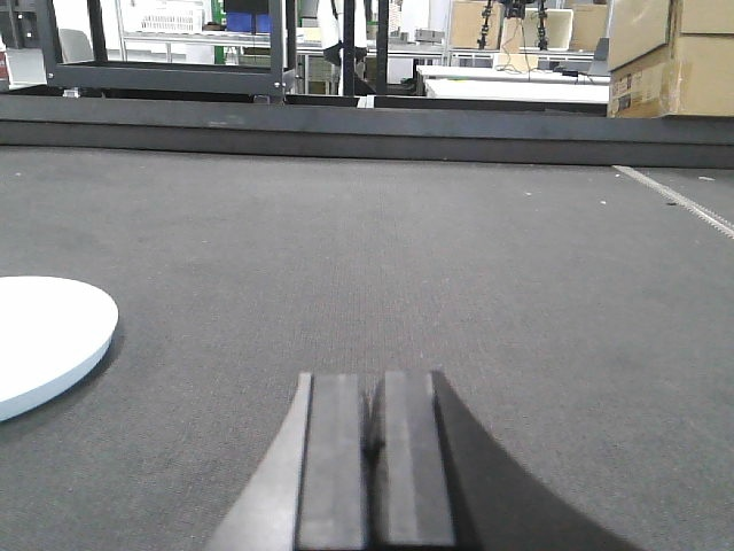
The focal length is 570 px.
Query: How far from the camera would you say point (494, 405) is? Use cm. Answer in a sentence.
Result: The camera is separated from point (494, 405) by 36.3 cm.
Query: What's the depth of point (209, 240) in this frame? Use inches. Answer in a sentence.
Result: Measured from the camera, point (209, 240) is 24.5 in away.
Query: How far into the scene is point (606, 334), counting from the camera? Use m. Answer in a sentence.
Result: Point (606, 334) appears at a camera distance of 0.447 m.
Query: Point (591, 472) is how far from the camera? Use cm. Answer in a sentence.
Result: The z-distance from the camera to point (591, 472) is 30.9 cm.
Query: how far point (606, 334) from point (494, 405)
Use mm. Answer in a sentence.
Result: From point (606, 334) to point (494, 405) it is 139 mm.
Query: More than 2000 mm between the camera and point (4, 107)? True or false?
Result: False.
